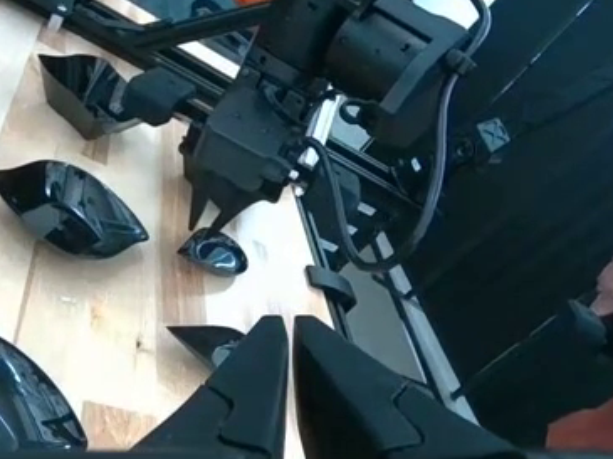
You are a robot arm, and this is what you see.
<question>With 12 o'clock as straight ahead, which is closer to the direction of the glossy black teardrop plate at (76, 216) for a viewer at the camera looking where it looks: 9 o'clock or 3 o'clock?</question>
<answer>9 o'clock</answer>
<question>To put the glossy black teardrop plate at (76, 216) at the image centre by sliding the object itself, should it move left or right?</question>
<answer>right</answer>
